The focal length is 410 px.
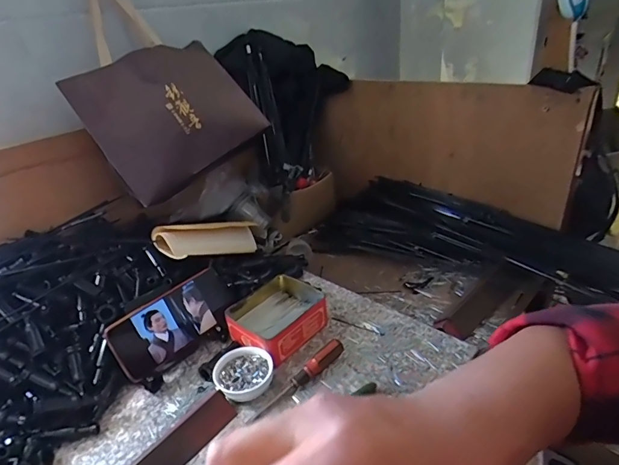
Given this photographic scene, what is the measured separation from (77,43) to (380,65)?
3.121 feet

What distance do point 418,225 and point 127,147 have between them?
0.542 meters

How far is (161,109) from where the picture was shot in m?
0.669

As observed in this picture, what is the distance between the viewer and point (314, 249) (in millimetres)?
853

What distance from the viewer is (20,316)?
0.541 metres

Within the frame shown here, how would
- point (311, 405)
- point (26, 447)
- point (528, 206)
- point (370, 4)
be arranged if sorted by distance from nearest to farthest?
1. point (311, 405)
2. point (26, 447)
3. point (528, 206)
4. point (370, 4)

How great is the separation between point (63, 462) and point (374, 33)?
1307 millimetres

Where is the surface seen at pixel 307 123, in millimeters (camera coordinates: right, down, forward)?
(-3, -253, 939)

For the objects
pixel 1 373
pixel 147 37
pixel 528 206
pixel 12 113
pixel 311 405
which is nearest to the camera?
pixel 311 405

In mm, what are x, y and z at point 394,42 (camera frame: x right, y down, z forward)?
(259, -582, 1243)

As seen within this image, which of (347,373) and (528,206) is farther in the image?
(528,206)

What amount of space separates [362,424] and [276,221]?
27.99 inches

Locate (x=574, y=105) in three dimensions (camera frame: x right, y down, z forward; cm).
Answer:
(40.3, -19.4, 61.8)

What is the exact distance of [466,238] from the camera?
2.400 feet

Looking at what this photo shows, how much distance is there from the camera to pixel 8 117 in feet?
2.013

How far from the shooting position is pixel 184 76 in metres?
0.699

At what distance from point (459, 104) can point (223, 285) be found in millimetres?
531

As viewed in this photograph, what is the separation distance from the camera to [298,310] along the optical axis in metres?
0.629

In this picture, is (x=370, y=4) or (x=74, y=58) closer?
(x=74, y=58)

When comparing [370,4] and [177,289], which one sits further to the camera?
[370,4]

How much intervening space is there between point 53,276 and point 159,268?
14.2 cm

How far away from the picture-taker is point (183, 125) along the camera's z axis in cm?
68.8

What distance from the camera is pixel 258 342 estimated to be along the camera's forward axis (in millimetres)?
537
